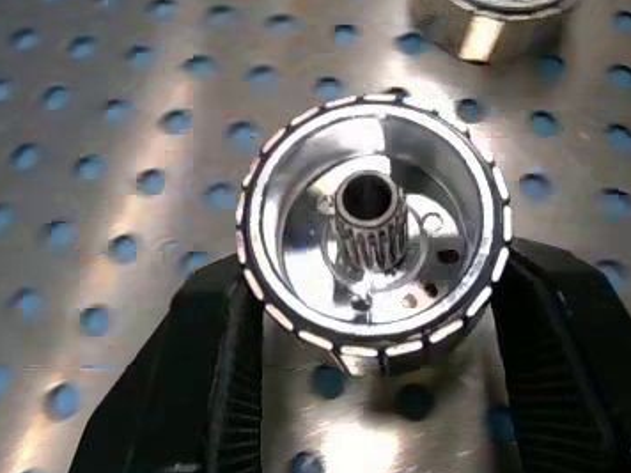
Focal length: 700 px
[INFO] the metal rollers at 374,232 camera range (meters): 0.098
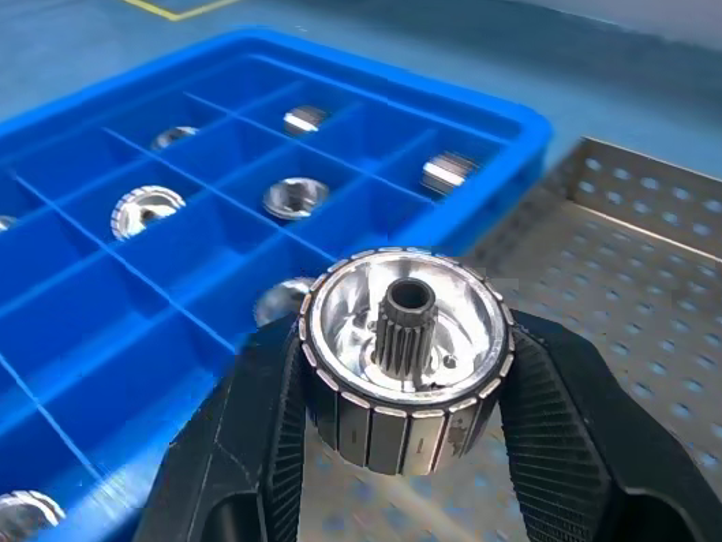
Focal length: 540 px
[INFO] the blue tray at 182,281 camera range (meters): 0.283
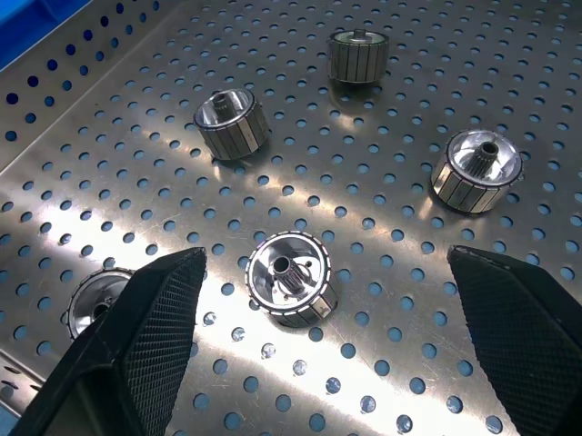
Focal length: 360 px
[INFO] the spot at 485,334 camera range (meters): 0.084
